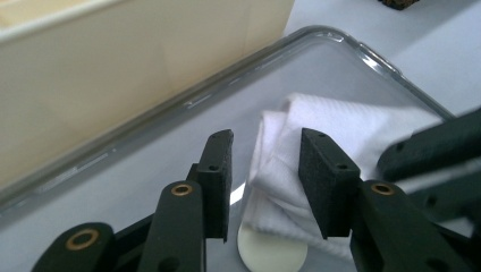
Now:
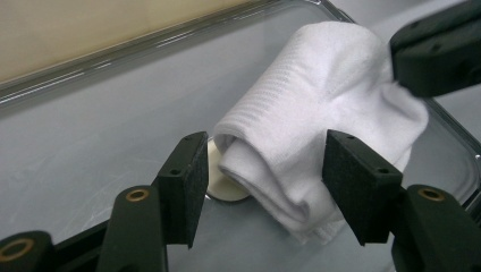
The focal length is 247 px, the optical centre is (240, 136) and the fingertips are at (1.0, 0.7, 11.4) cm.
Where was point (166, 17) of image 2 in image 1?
[189, 79]
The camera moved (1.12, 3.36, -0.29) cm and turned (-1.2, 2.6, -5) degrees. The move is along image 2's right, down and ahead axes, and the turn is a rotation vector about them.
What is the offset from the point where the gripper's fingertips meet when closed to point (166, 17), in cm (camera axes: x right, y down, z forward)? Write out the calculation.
In image 1: (189, 79)
Lens distortion: small
With the camera's turn undone = (189, 79) rotated by (1.2, -2.6, 5) degrees = (182, 68)
Parallax in y = 68 - 17 = 51 px
Pixels from centre = 68 - 136 = -68 px
Depth = (focal length * move down - pixels from centre * move ahead) / parallax = (247 * 3.36 - (-68) * (-0.29)) / 51 = (829.92 - 19.72) / 51 = 810.2 / 51 = 15.9 cm
Right of the camera = (x - centre x) * depth / focal length = (166 - 240) * 15.9 / 247 = -4.8 cm
Down from the camera = (y - centre y) * depth / focal length = (17 - 136) * 15.9 / 247 = -7.7 cm
Offset = (right, down, depth) - fingertips = (-4.8, -7.7, 15.9) - (1.0, 0.7, 11.4) = (-5.8, -8.4, 4.5) cm
Would the fingertips close on that exact spot? no
